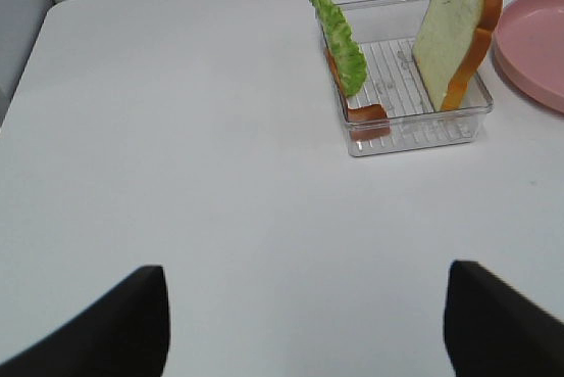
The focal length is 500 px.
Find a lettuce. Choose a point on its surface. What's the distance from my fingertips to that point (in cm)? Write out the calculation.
Where the fingertips would meet: pixel (304, 298), depth ≈ 12.1 cm
Lettuce: pixel (341, 40), depth ≈ 50.0 cm
Ahead = object depth - fingertip depth = 50.0 - 12.1 = 37.9 cm
Right of the fingertips ≈ 3.6 cm
Down from the fingertips ≈ -15.6 cm
Distance = √(ahead² + right² + down²) = √(37.9² + 3.6² + (-15.6)²) = 41.1 cm
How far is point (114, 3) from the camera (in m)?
0.67
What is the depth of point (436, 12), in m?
0.50
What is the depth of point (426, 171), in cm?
46.1
